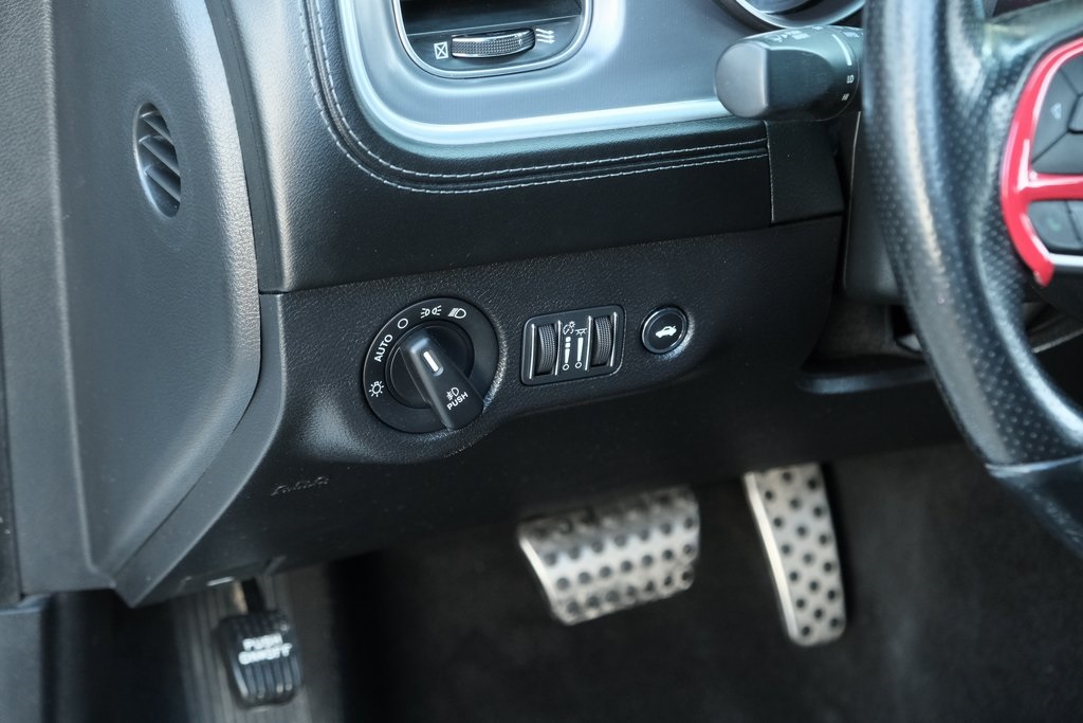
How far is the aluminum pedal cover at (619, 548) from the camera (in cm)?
129.6
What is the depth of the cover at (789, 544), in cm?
134.2
